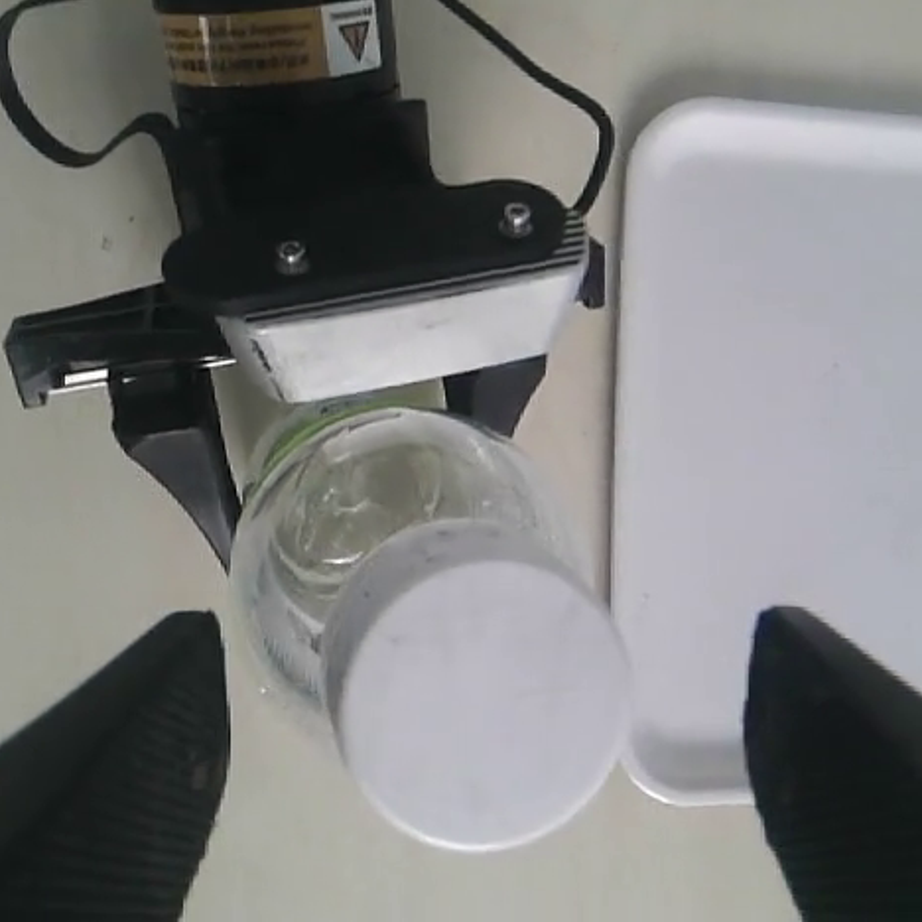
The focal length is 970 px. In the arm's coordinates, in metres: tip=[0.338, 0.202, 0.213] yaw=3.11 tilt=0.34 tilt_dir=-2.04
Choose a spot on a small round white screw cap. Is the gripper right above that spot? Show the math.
Small round white screw cap: at (479, 712)
Where the gripper would land: (492, 683)
Error right in the picture ≈ -0.001 m
Error up in the picture ≈ -0.003 m
Picture right, in the arm's axes = (cos(yaw), sin(yaw)) = (cos(3.11), sin(3.11)) = (-1.000, 0.032)
Picture up, in the arm's axes = (-sin(yaw), cos(yaw)) = (-0.032, -1.000)
Move = error right × picture right + error up × picture up = -0.001 × (-1.000, 0.032) + (-0.003) × (-0.032, -1.000) = (0.001, 0.003) m
Target = tip + move = (0.338, 0.202) + (0.001, 0.003) = (0.339, 0.205) m
Length of the move = √(0.001² + 0.003²) = 0.003 m
Lined up (within 0.02 m)? 0.003 < 0.02, so yes
